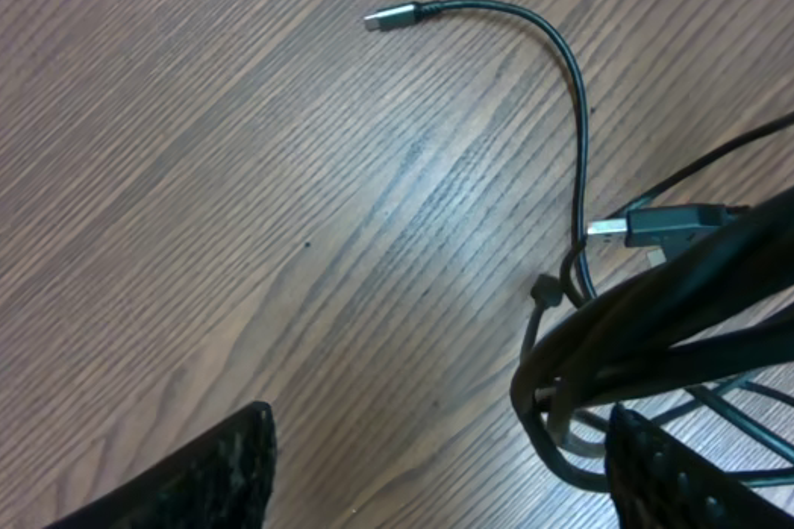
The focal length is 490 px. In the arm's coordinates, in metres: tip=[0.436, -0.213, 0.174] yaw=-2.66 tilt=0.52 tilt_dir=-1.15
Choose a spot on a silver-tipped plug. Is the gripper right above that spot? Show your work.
Silver-tipped plug: at (394, 15)
Going straight down, the gripper lands at: (436, 338)
Offset right in the image ≈ -0.025 m
Offset up in the image ≈ 0.181 m
Image right, in the arm's axes = (cos(yaw), sin(yaw)) = (cos(-2.66), sin(-2.66)) = (-0.886, -0.463)
Image up, in the arm's axes = (-sin(yaw), cos(yaw)) = (0.463, -0.886)
Move = offset right × image right + offset up × image up = -0.025 × (-0.886, -0.463) + 0.181 × (0.463, -0.886) = (0.106, -0.149) m
Goal = tip + move = (0.436, -0.213) + (0.106, -0.149) = (0.542, -0.362) m
Length of the move = √(0.106² + (-0.149)²) = 0.183 m
Lined up (within 0.02 m)? 0.183 ≥ 0.02, so no
